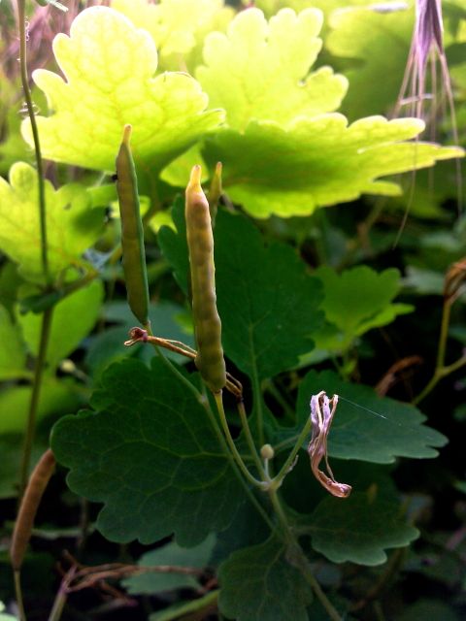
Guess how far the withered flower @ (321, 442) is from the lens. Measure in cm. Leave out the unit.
17.9

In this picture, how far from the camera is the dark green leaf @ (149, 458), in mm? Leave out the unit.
211

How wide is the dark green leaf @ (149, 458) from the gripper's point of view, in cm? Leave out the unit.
3.6

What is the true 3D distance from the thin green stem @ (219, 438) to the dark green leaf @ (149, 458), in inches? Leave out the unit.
0.6

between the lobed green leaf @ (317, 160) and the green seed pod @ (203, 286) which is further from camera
lobed green leaf

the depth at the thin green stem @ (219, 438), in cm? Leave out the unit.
20.5

